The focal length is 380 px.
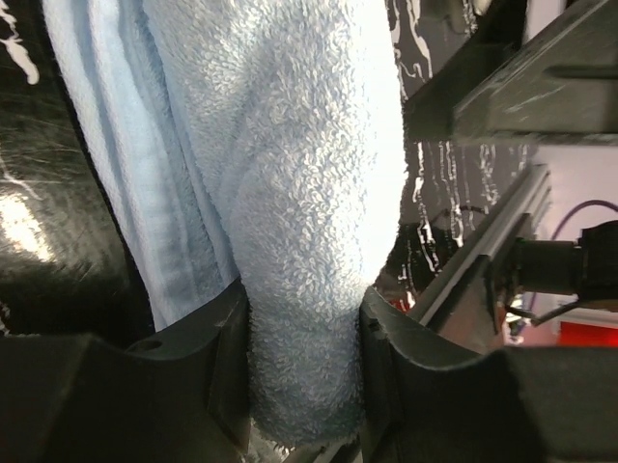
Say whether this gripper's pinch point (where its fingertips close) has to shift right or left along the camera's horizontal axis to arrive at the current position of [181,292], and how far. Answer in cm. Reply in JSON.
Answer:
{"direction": "left", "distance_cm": 4.3}

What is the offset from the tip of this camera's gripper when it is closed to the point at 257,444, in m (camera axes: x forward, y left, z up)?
(0.013, 0.021, -0.072)

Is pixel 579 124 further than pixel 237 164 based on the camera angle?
Yes

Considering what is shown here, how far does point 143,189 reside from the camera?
118mm

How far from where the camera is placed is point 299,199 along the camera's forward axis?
0.096 meters

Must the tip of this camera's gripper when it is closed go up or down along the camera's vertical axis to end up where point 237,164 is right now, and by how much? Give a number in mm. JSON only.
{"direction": "up", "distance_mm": 40}

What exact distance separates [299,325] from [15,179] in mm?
85

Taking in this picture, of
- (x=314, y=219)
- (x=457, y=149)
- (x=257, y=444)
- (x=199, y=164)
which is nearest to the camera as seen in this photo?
(x=314, y=219)

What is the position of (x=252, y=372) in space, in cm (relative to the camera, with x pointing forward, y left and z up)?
(11.1, 1.7, -4.1)

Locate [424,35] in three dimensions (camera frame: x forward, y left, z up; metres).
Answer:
(0.286, -0.087, 0.153)

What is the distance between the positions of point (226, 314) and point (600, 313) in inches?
30.96

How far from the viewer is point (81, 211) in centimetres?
11.1

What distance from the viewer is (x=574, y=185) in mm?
658

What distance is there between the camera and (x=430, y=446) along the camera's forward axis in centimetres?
6.0

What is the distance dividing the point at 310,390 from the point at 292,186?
0.056 m

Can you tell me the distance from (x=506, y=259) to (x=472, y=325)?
107 mm

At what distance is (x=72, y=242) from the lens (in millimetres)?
109

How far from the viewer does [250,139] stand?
0.341ft

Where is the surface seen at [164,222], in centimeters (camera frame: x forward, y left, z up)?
(12.4, 4.8, 0.4)

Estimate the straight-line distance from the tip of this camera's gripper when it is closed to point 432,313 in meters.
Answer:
0.196

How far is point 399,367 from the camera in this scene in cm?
7.0

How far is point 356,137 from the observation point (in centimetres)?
9.9

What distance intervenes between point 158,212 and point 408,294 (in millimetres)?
194

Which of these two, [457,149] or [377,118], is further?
[457,149]

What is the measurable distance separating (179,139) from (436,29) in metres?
0.270

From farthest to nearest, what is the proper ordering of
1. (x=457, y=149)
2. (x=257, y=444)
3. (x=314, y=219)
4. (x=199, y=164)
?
(x=457, y=149) > (x=257, y=444) > (x=199, y=164) > (x=314, y=219)

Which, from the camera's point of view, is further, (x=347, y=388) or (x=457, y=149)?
(x=457, y=149)
